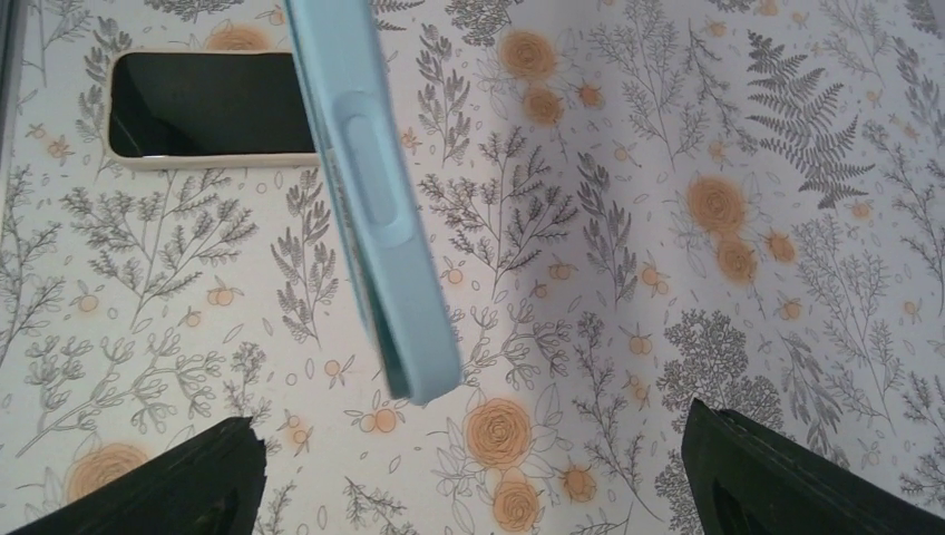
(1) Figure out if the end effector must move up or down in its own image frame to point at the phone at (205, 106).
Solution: It's up.
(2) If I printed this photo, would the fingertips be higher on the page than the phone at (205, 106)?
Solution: No.
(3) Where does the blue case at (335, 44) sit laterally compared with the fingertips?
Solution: 2.5 centimeters left or so.
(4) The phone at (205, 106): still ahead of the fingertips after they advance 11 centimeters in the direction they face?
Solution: Yes.
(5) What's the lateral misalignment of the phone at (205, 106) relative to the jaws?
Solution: Approximately 17.1 centimeters left.
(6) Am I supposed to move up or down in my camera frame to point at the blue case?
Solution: The answer is up.
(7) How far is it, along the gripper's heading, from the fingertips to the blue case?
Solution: That'd be 1.4 centimeters.
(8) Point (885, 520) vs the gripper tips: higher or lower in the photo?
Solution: Point (885, 520) is lower in the photo.
